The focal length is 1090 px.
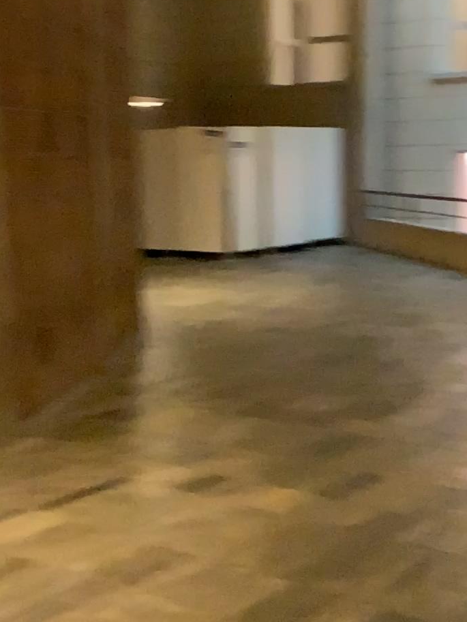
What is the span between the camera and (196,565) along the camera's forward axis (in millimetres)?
4091

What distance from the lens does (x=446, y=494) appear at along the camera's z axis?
15.9 feet

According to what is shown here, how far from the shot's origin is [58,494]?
16.1 feet

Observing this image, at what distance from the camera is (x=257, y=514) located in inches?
183

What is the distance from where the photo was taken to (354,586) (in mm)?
3880
